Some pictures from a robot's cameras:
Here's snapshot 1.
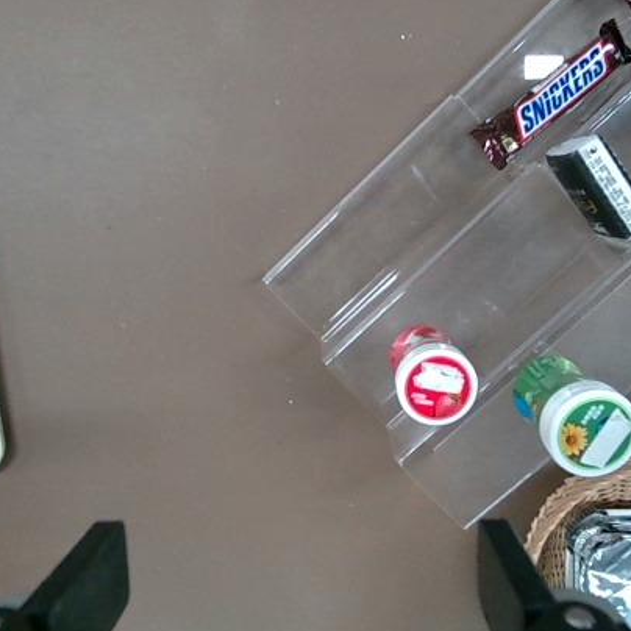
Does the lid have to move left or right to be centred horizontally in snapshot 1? left
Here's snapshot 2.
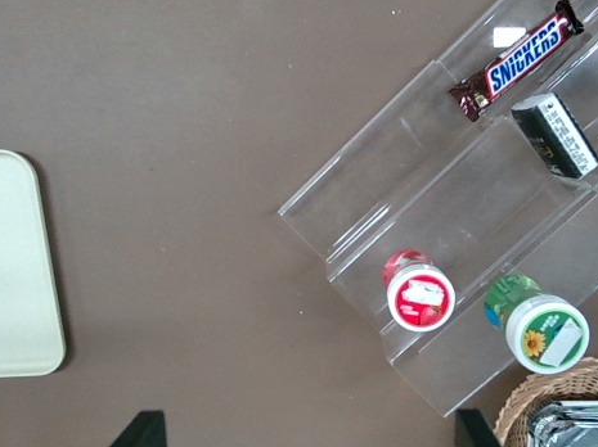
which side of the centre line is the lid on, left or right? right
